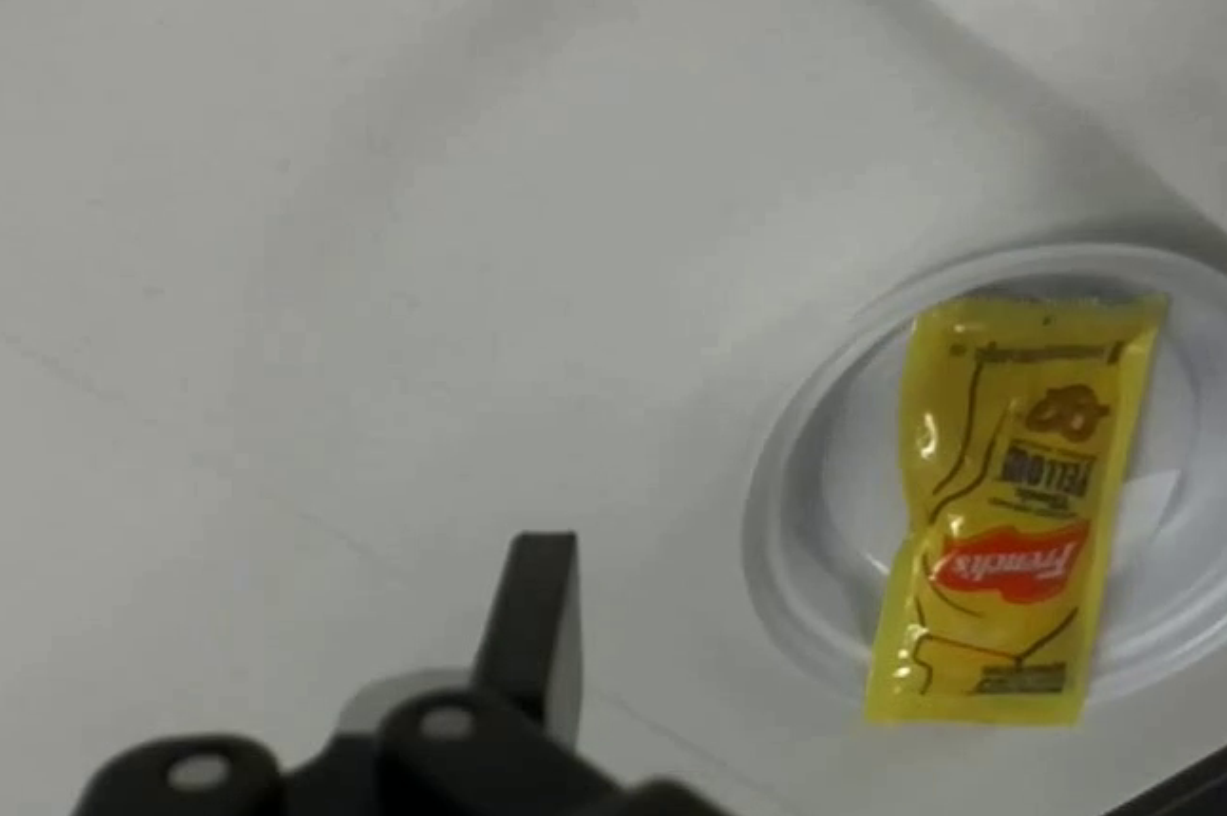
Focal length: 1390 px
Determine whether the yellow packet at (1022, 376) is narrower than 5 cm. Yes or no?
Yes
